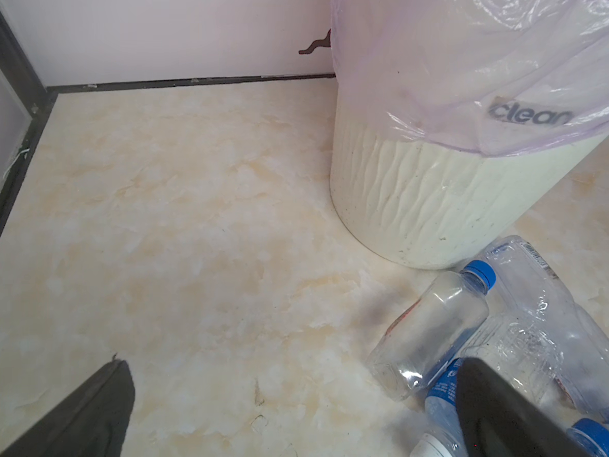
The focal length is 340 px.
[request] If the goal is to get the blue-capped bottle at column 426, row 335 farther from the photo's vertical midline, should I tap its left or right side?
[reply] Left.
[request] From the camera's own point of view, is the bag at column 532, row 18 toward its left or right?
[reply] Right.
[request] Which word, left or right, makes 'the blue-capped bottle at column 426, row 335 is not to the ___ of the gripper' true from the camera's view?
[reply] Left.
